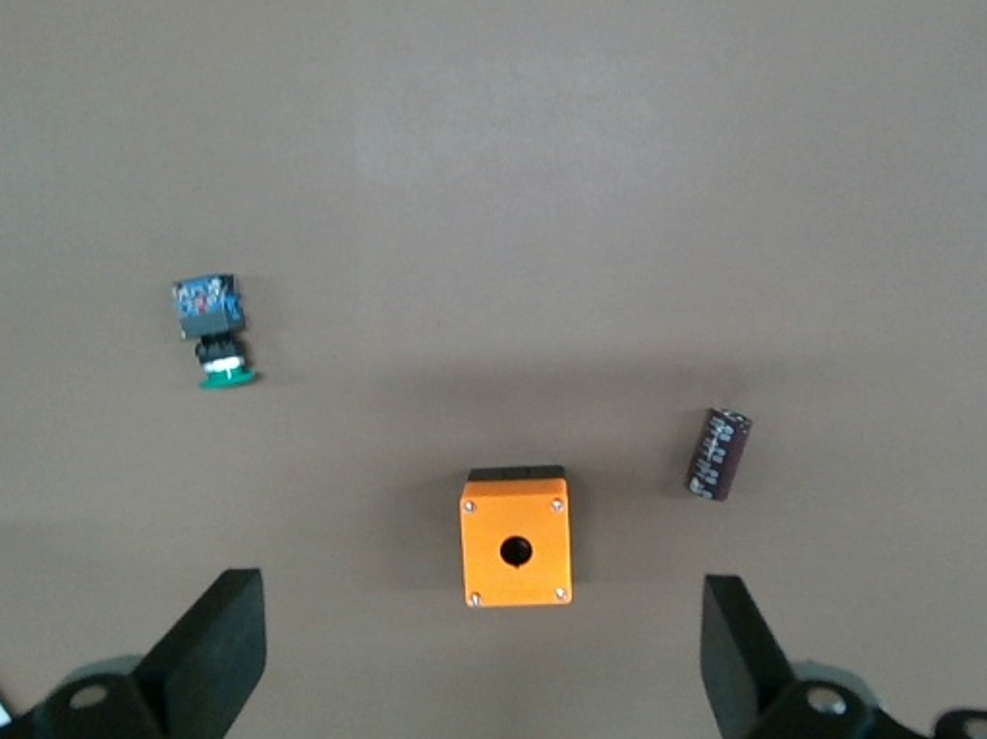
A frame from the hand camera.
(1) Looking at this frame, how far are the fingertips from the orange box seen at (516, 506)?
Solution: 344 mm.
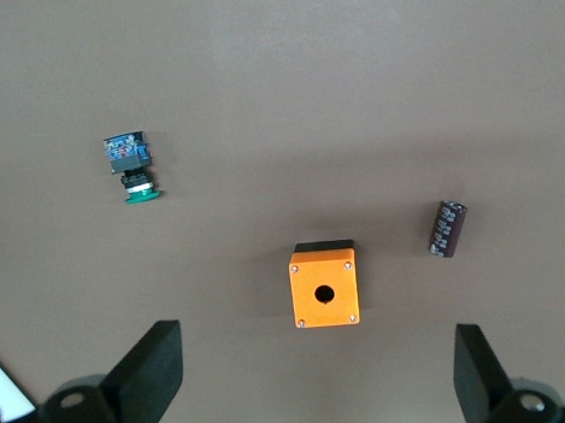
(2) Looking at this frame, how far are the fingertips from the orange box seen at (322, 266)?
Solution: 354 mm.
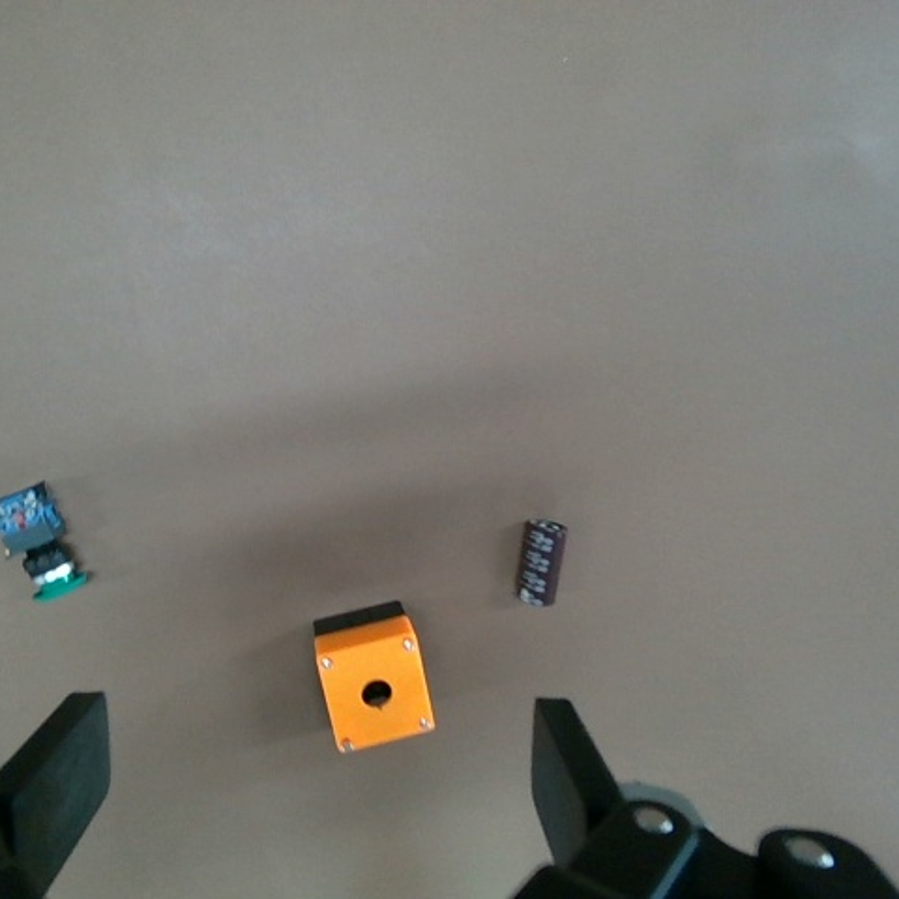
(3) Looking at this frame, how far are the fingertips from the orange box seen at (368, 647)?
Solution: 356 mm.
